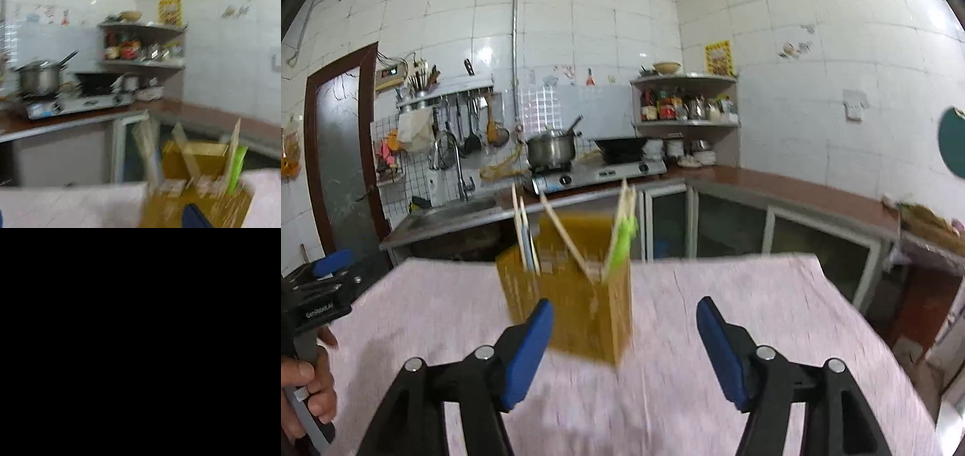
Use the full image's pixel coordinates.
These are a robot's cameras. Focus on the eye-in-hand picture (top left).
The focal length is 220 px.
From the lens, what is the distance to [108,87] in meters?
1.439

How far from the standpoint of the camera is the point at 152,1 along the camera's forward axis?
2.018 m

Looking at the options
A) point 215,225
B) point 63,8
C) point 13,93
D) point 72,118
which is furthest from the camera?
point 63,8

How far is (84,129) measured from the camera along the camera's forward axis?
116.8cm

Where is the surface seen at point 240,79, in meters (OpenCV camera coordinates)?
(0.802, -0.288, 1.636)

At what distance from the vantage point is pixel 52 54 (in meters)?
1.498

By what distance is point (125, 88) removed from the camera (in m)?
1.971

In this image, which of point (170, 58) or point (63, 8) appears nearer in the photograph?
point (63, 8)

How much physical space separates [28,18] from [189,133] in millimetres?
1298

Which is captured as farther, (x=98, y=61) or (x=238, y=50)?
(x=98, y=61)

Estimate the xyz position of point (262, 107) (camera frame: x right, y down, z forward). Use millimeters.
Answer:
(956, -82, 1543)

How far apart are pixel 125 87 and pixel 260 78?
3.784 ft

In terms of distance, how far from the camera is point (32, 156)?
92.3 cm

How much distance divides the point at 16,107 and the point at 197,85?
143.4cm

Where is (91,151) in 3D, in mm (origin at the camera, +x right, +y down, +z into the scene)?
(-283, 217, 1248)

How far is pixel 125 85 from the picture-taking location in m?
1.974

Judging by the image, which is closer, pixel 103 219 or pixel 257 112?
pixel 103 219

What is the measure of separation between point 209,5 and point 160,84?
0.884 meters

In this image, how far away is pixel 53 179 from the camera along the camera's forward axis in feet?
3.458

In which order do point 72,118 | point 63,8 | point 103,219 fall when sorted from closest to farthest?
point 103,219
point 72,118
point 63,8

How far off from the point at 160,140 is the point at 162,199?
4.175 ft

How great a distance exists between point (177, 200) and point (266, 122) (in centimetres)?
153.9

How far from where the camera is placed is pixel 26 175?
2.934ft
